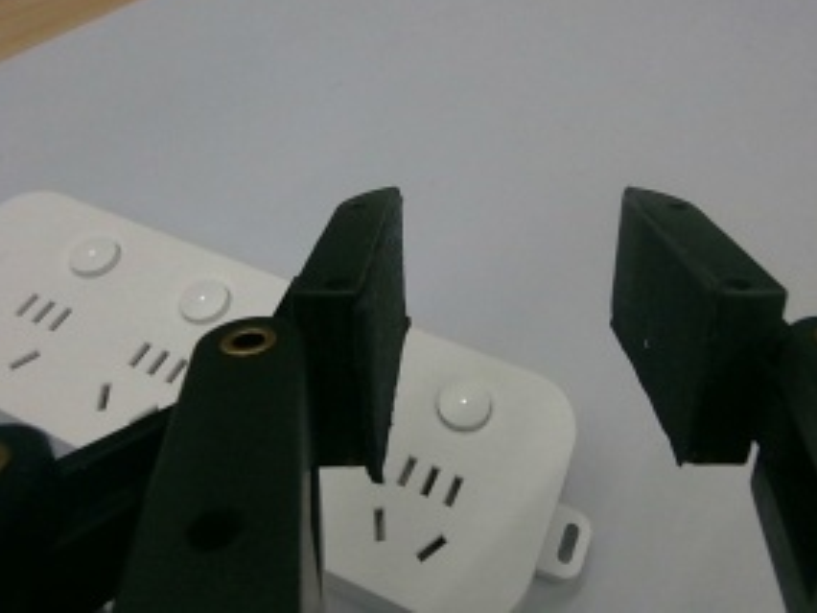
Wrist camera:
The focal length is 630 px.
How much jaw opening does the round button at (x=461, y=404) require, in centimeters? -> The round button at (x=461, y=404): about 1.4 centimeters.
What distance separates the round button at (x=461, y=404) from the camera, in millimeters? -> About 170 millimeters.
